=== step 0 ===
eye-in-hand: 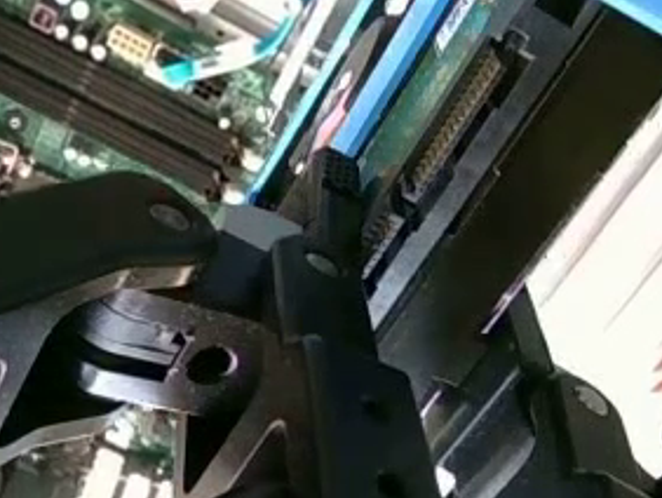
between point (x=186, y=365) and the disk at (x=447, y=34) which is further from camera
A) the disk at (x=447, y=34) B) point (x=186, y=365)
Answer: A
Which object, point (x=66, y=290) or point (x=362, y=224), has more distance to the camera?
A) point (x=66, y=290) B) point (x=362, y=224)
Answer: B
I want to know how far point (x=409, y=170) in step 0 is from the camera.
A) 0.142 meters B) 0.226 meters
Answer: A
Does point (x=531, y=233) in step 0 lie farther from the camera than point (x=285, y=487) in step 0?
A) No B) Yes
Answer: B
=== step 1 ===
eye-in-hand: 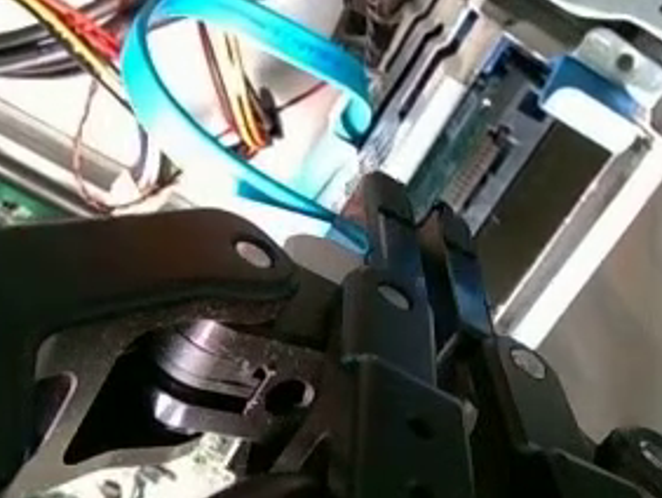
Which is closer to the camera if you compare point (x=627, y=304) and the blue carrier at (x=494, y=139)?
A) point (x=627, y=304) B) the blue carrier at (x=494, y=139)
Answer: B
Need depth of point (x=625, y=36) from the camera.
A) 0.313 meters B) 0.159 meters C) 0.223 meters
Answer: B
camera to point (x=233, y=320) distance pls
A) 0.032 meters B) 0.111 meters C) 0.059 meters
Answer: B
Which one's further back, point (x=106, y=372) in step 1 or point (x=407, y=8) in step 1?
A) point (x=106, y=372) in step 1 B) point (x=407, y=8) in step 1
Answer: B
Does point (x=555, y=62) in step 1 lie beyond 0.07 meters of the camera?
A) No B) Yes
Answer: B
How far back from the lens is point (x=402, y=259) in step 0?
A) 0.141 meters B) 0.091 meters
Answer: A
